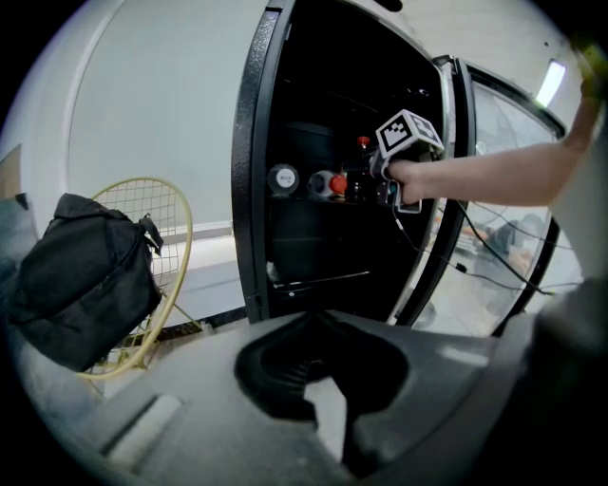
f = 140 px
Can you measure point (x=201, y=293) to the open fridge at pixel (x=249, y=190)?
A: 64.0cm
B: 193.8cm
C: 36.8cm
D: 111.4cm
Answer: A
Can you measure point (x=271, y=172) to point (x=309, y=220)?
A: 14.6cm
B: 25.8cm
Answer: B
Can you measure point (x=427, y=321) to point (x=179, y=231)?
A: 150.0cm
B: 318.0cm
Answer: A
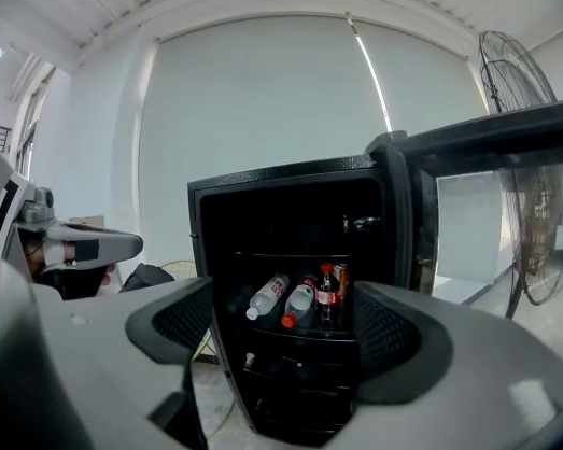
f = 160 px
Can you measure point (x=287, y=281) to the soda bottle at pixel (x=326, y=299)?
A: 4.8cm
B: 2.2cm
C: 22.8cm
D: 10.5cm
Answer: C
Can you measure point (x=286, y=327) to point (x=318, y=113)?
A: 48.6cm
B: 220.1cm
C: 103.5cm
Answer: C
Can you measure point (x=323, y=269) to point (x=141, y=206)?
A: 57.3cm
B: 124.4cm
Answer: B
